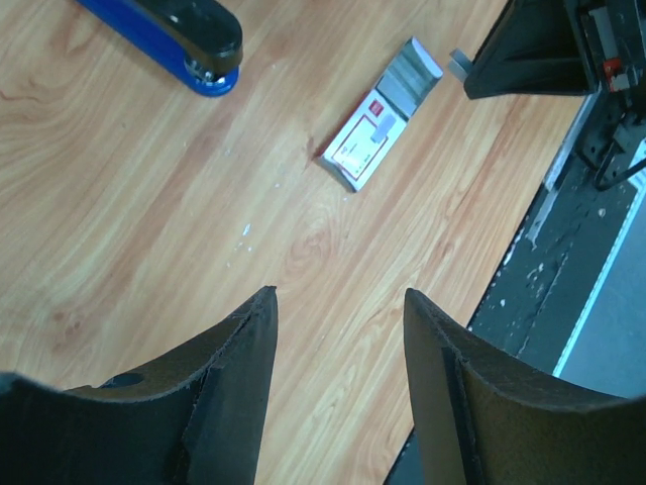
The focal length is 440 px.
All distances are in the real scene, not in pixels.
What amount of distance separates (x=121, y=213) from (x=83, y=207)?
2.1cm

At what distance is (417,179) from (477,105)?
90 mm

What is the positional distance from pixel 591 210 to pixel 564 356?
15.0 cm

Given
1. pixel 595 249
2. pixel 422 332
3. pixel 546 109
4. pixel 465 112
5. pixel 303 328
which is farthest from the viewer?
pixel 595 249

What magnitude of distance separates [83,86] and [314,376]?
0.248 metres

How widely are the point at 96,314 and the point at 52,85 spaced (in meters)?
0.138

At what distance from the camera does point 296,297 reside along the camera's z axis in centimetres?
32.4

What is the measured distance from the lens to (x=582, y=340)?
435mm

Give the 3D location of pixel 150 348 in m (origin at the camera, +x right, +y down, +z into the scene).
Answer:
(-0.112, 0.069, 0.289)

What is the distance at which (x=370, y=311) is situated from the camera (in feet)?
1.142

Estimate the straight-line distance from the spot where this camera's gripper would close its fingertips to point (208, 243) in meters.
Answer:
0.172

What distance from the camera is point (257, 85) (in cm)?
30.4

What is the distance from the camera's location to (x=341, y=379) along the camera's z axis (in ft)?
1.122

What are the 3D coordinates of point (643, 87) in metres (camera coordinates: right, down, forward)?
(0.309, -0.150, 0.404)

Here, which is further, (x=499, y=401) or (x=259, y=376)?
(x=259, y=376)

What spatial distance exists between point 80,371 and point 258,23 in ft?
0.834

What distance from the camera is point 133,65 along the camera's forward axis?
27.5cm

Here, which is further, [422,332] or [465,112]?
[465,112]

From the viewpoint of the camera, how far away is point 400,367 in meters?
0.361

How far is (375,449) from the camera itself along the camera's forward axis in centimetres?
35.8

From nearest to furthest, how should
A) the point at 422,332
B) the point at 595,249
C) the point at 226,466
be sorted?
1. the point at 226,466
2. the point at 422,332
3. the point at 595,249

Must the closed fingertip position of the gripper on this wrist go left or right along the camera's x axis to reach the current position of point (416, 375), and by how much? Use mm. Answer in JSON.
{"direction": "right", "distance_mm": 20}

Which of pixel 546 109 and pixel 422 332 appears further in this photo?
pixel 546 109

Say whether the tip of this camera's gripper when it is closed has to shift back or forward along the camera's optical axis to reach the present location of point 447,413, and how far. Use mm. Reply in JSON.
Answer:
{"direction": "back", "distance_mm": 64}

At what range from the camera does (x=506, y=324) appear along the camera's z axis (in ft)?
1.306

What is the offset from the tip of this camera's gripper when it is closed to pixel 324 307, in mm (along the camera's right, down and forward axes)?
(-4, 31, 184)

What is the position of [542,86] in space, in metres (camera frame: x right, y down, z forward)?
(0.127, -0.091, 0.247)
